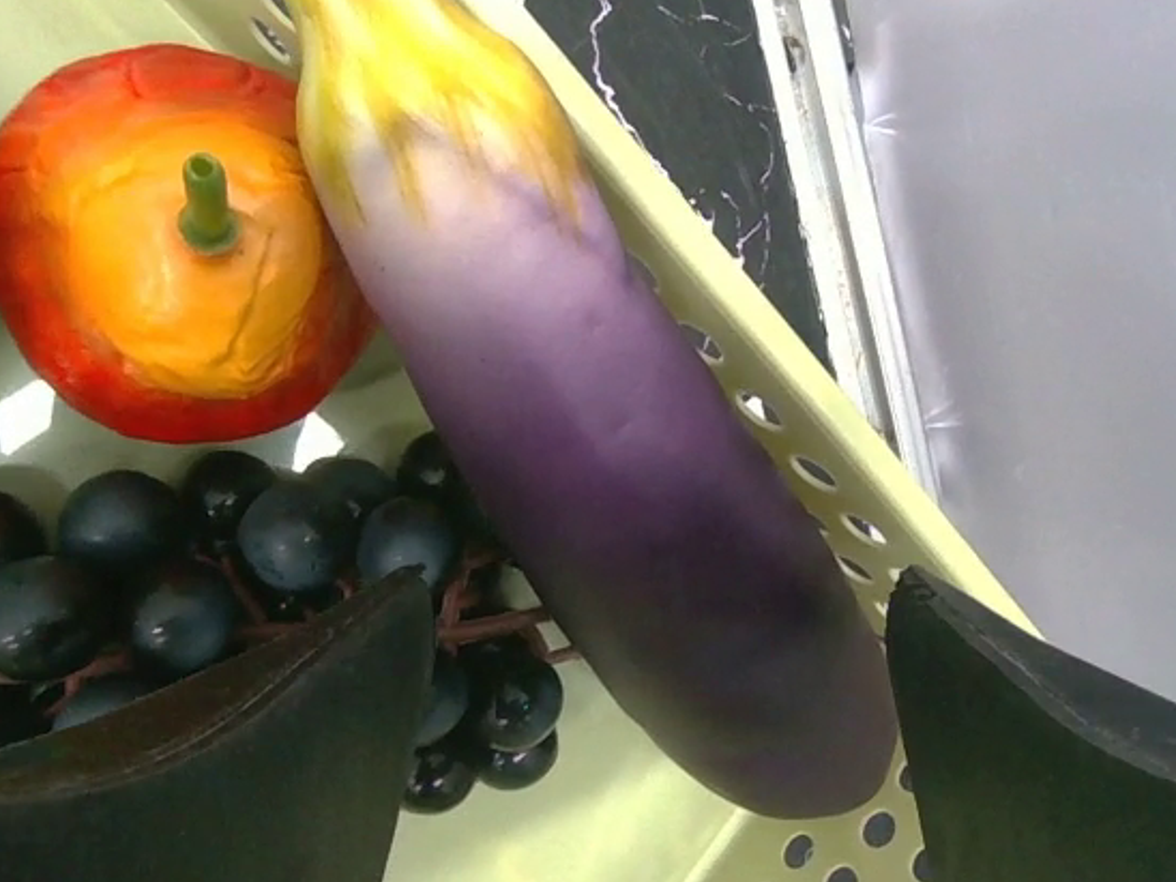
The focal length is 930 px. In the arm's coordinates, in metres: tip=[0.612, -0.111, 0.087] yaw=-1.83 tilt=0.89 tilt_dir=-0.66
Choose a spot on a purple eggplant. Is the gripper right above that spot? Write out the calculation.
Purple eggplant: pixel (616, 453)
Spot straight below the gripper: (657, 581)
Offset right in the image: about -0.014 m
Offset up in the image: about 0.022 m
Image right, in the arm's axes = (cos(yaw), sin(yaw)) = (cos(-1.83), sin(-1.83)) = (-0.256, -0.967)
Image up, in the arm's axes = (-sin(yaw), cos(yaw)) = (0.967, -0.256)
Move = offset right * image right + offset up * image up = -0.014 * (-0.256, -0.967) + 0.022 * (0.967, -0.256) = (0.025, 0.008) m
Goal = tip + move = (0.612, -0.111) + (0.025, 0.008) = (0.637, -0.103) m
Distance to move = sqrt(0.025^2 + 0.008^2) = 0.026 m
Lined up (within 0.02 m)? 0.026 >= 0.02, so no
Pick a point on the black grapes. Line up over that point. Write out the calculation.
Black grapes: pixel (80, 582)
Spot straight below the gripper: (657, 581)
Offset right in the image: about -0.083 m
Offset up in the image: about 0.003 m
Image right, in the arm's axes = (cos(yaw), sin(yaw)) = (cos(-1.83), sin(-1.83)) = (-0.256, -0.967)
Image up, in the arm's axes = (-sin(yaw), cos(yaw)) = (0.967, -0.256)
Move = offset right * image right + offset up * image up = -0.083 * (-0.256, -0.967) + 0.003 * (0.967, -0.256) = (0.024, 0.079) m
Goal = tip + move = (0.612, -0.111) + (0.024, 0.079) = (0.636, -0.032) m
Distance to move = sqrt(0.024^2 + 0.079^2) = 0.083 m
Lined up before the move (within 0.02 m)? 0.083 >= 0.02, so no
